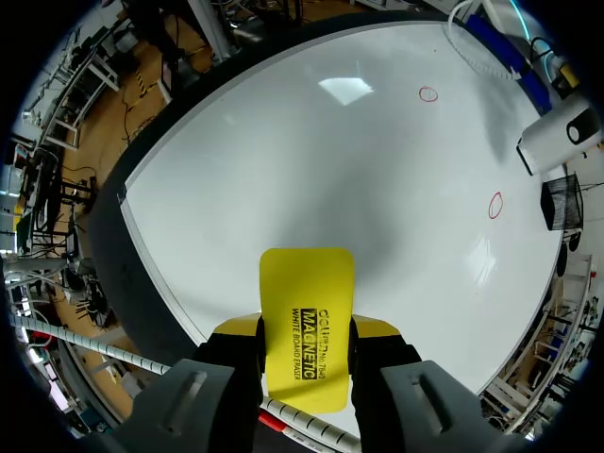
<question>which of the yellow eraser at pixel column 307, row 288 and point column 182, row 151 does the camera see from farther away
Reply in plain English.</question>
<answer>Of the two, the yellow eraser at pixel column 307, row 288 and point column 182, row 151, the farther is point column 182, row 151.</answer>
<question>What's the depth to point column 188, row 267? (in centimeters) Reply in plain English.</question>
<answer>The camera sees point column 188, row 267 at a depth of 16.4 cm.</answer>
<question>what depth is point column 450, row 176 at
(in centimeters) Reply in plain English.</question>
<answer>In camera coordinates, point column 450, row 176 has a depth of 16.2 cm.</answer>
